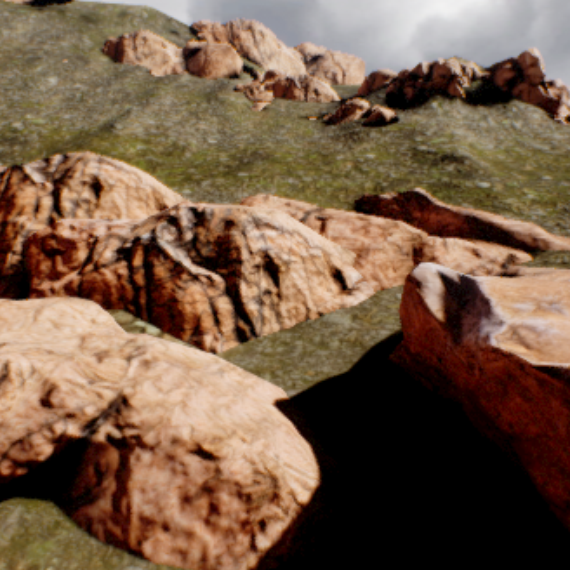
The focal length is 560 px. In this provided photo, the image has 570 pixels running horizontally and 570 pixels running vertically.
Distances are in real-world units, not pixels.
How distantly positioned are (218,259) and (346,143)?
40.5 metres

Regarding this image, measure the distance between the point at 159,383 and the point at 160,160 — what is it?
45.8 meters

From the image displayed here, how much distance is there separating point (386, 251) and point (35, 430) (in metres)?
23.4

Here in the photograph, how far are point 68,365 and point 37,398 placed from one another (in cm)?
177

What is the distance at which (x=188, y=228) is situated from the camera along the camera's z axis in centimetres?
3174

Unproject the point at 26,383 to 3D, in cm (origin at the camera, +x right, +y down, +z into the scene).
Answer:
(-932, 354, 2014)

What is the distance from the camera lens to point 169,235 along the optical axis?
30964 mm

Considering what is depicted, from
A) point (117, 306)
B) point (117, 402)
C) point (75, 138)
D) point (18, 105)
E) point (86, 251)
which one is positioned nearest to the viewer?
point (117, 402)

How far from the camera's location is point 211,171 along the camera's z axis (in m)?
58.7

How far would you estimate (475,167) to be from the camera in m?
54.3

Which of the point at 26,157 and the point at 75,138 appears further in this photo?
the point at 75,138

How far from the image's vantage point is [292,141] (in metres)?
68.5

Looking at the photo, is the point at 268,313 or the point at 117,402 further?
the point at 268,313

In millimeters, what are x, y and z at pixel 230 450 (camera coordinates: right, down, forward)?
(-1773, 5377, 18000)

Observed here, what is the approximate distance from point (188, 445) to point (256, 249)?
14330 millimetres

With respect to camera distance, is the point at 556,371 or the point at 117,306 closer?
the point at 556,371

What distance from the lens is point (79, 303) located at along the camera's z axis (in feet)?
92.3

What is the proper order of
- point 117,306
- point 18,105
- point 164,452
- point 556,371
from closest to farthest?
point 556,371 → point 164,452 → point 117,306 → point 18,105

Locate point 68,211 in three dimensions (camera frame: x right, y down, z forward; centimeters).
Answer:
(-1477, -505, 3816)

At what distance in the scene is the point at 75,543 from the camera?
57.0 feet

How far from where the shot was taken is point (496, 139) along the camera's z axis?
63834 mm

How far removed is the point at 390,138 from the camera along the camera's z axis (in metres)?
65.7

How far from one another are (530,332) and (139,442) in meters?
12.9
